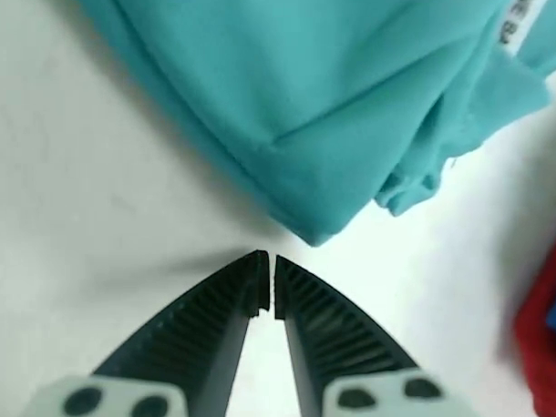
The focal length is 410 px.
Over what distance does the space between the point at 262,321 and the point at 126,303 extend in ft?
0.130

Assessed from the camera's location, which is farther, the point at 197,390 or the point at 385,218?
the point at 385,218

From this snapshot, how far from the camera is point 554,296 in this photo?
0.129m

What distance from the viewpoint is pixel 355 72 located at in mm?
114

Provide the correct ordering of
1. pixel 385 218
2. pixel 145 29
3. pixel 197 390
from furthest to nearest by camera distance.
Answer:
pixel 385 218
pixel 145 29
pixel 197 390

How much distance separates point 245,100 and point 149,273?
5.6 centimetres

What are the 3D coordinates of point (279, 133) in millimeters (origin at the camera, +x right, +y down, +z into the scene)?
(0, -21, 115)

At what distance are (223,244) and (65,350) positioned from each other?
2.09 inches

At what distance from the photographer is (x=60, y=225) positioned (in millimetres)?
113

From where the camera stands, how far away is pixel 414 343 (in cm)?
13.6

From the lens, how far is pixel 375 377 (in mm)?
78

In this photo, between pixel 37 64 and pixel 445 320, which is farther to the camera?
pixel 445 320

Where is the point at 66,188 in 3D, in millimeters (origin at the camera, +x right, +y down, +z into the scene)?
(-56, -5, 112)

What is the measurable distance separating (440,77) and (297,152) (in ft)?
0.142

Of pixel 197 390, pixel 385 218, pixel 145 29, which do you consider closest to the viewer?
pixel 197 390

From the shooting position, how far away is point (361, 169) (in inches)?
4.48

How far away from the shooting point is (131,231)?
11.7cm

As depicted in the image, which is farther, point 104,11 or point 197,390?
point 104,11

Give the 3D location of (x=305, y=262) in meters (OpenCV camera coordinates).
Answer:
(0.009, 0.017, 0.126)

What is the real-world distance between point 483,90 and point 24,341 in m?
0.148

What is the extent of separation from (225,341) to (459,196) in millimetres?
86

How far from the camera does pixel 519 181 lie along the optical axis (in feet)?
0.439

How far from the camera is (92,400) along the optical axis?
7.2 centimetres
